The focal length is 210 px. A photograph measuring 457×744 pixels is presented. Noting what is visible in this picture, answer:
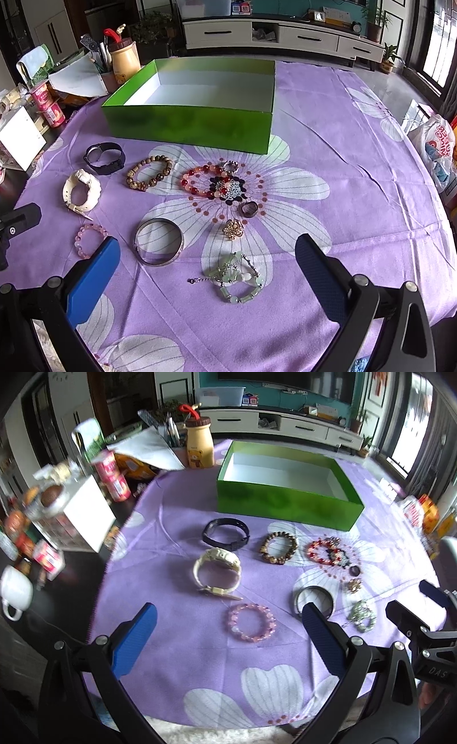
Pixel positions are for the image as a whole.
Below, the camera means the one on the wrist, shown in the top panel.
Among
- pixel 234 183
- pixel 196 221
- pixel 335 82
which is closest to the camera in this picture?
pixel 196 221

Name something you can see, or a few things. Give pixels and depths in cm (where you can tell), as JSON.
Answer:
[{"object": "jade bracelet", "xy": [237, 281]}, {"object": "dark ring", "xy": [249, 209]}, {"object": "red bead bracelet", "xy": [202, 177]}, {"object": "gold charm", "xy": [233, 227], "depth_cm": 22.5}, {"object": "silver bangle", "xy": [158, 241]}]

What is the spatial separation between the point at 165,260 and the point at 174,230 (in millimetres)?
39

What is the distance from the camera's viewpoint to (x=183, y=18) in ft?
4.487

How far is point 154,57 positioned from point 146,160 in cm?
168.9

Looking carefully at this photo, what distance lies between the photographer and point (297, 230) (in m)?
0.233

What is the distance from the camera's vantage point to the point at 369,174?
27.8cm

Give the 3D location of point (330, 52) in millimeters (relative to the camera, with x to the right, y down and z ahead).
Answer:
(1026, -1251, 1535)

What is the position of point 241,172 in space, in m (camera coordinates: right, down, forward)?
(0.018, -0.018, 0.286)

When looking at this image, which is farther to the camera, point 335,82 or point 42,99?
point 335,82

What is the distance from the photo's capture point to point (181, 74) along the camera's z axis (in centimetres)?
42.0

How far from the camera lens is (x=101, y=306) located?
175 millimetres

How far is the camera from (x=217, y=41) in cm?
154.6

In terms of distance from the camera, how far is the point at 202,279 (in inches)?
7.97

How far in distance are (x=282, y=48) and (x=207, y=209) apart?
1.944 m

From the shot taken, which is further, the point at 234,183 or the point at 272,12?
the point at 272,12

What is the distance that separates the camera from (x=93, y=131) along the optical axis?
0.358m

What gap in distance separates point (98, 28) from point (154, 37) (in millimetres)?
1591
